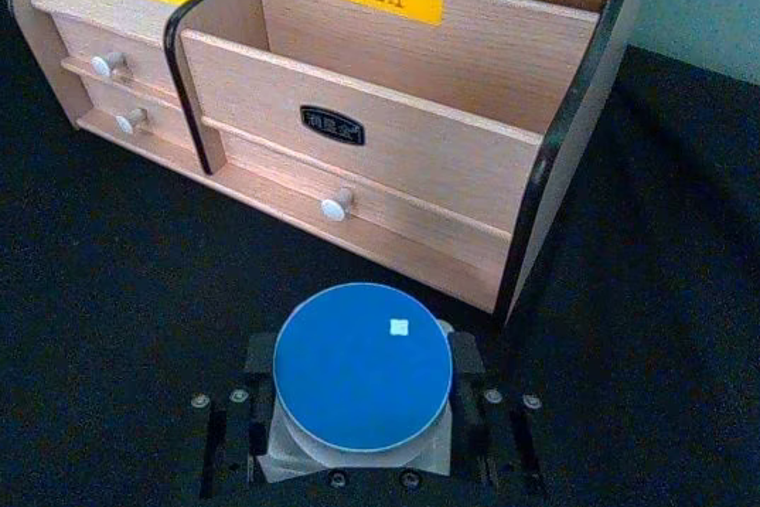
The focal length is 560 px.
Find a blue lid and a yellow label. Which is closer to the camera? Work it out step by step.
Blue lid: at (363, 361), depth ~ 14.1 cm
Yellow label: at (404, 0), depth ~ 23.8 cm
Comparison: 14.1 < 23.8
Closer to the camera: blue lid
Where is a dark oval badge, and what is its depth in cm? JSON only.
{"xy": [334, 126], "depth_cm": 22.6}
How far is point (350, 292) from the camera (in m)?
0.15
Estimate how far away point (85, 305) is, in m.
0.26
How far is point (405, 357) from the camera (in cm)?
14.1
